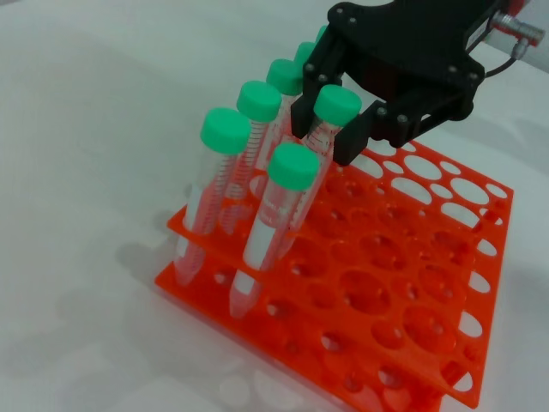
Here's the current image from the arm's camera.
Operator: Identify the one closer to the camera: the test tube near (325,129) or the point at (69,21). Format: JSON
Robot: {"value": "test tube near (325,129)"}
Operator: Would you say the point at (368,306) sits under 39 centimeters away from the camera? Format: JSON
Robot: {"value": true}
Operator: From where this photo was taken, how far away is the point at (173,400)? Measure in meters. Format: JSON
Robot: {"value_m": 0.247}
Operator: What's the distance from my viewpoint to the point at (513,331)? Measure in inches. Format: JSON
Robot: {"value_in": 14.0}
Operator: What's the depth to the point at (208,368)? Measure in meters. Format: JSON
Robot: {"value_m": 0.264}
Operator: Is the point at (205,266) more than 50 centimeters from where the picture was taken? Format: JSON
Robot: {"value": false}
